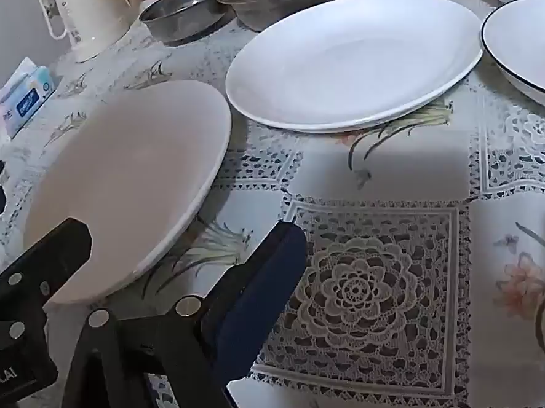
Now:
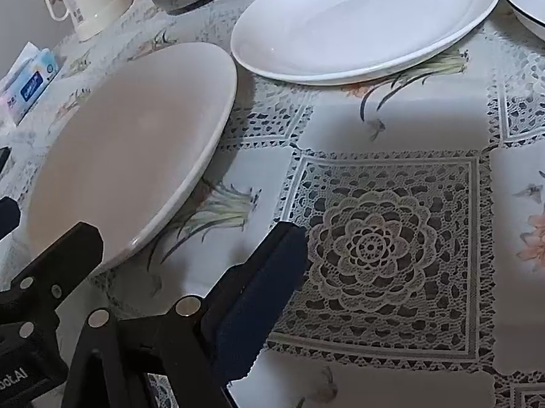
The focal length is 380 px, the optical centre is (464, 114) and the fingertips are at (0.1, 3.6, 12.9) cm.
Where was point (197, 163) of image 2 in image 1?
[192, 199]
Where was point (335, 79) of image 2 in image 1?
[324, 129]
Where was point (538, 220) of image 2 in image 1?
[513, 270]
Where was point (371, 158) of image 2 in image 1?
[357, 206]
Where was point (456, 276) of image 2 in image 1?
[435, 319]
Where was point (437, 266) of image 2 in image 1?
[417, 310]
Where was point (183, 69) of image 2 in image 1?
[179, 106]
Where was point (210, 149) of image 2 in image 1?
[205, 186]
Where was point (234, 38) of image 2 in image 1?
[228, 80]
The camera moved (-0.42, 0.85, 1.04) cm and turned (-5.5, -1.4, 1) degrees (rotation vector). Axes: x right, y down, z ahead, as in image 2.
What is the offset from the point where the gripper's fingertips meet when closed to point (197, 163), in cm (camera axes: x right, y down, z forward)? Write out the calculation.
Match in image 1: (192, 199)
Lens distortion: too large to triangulate
Estimated depth ≈ 14.3 cm
Right of the camera ≈ -12.4 cm
Down from the camera ≈ 2.3 cm
From the fingertips = (right, down, depth) − fingertips = (-12.4, 2.3, 14.3) − (0.1, 3.6, 12.9) = (-12.5, -1.3, 1.4) cm
Between the fingers? no
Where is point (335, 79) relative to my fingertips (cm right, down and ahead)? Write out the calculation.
Match in image 1: (324, 129)
Lens distortion: too large to triangulate
Estimated depth ≈ 19.1 cm
Right of the camera ≈ -6.8 cm
Down from the camera ≈ -1.9 cm
From the fingertips = (right, down, depth) − fingertips = (-6.8, -1.9, 19.1) − (0.1, 3.6, 12.9) = (-6.9, -5.5, 6.2) cm
Between the fingers? no
